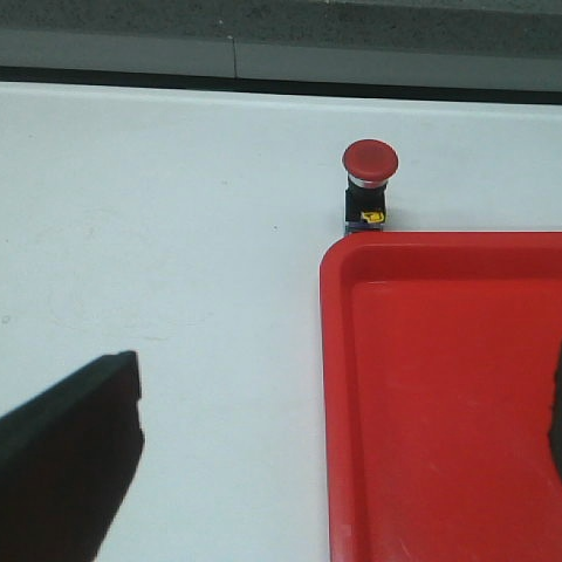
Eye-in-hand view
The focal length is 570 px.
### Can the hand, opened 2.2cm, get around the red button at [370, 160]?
no

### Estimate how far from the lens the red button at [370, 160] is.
around 39.3cm

